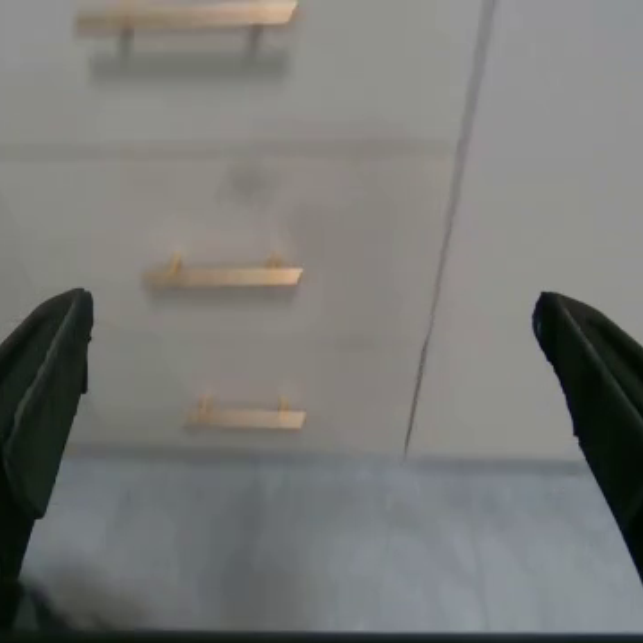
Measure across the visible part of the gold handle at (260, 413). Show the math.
Actual span ≈ 14.2 cm
Edge pixels: (192, 410), (305, 415)
Span in the image = sqrt((305 - 192)^2 + (415 - 410)^2) = 113 px
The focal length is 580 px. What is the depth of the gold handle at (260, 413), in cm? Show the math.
Depth = focal length * actual span / span in the image = 580 * 14.2 / 113 = 72.9 cm
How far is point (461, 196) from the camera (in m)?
0.48
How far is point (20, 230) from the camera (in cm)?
54.3
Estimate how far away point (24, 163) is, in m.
0.49
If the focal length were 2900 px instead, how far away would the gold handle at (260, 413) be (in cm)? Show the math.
Depth = focal length * actual span / span in the image = 2900 * 14.2 / 113 = 364.4 cm
